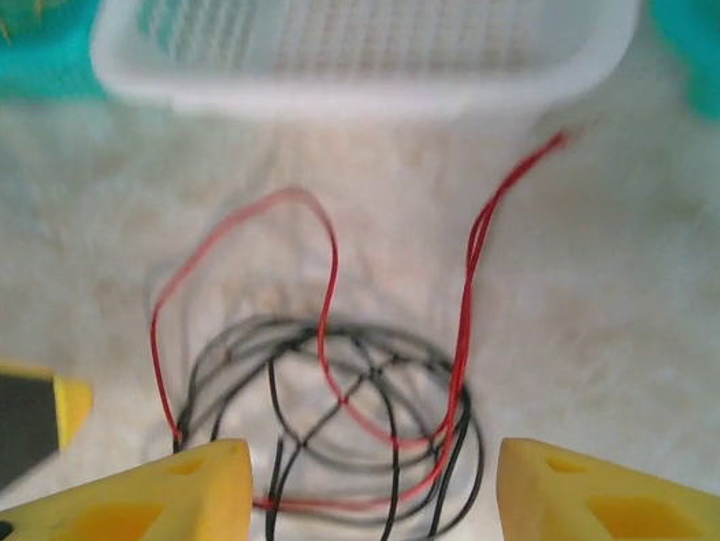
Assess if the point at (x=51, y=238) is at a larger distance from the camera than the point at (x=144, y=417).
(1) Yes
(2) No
(1) Yes
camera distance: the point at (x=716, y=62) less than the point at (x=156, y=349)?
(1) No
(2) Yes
(2) Yes
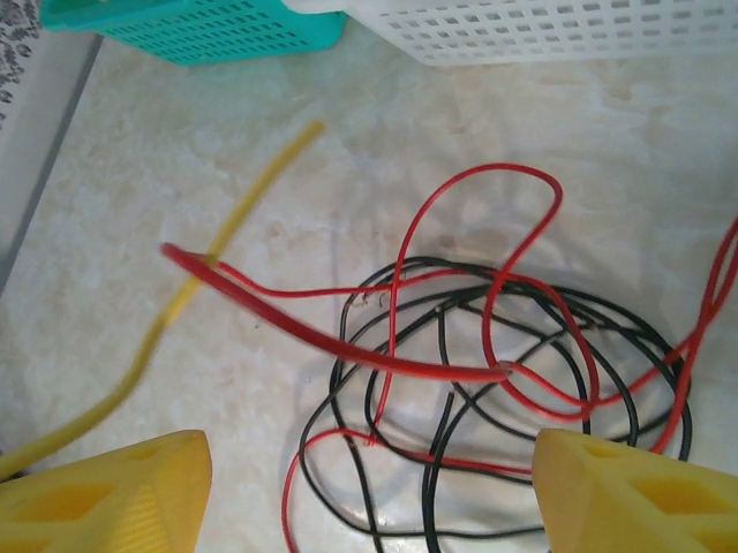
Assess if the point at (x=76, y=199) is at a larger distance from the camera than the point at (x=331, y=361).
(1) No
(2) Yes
(2) Yes
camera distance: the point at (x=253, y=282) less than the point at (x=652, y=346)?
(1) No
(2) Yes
(1) No
